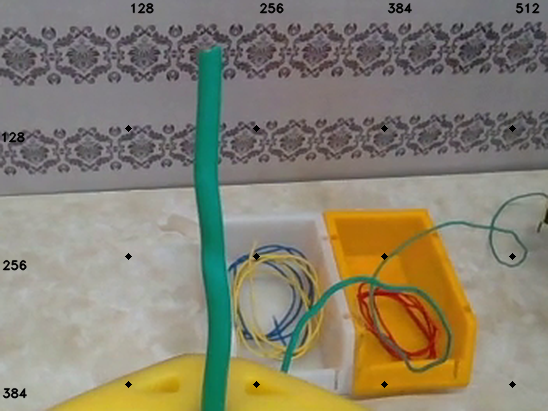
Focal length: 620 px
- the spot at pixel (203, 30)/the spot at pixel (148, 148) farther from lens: The spot at pixel (148, 148).
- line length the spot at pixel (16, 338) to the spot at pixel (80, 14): 325 mm.
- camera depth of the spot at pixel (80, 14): 537 mm.
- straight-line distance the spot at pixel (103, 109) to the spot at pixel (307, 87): 224 mm.
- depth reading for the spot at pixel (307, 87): 678 mm.
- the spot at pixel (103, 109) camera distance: 634 mm.
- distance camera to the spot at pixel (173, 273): 680 mm.
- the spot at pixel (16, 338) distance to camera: 599 mm.
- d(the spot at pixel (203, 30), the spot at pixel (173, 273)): 267 mm.
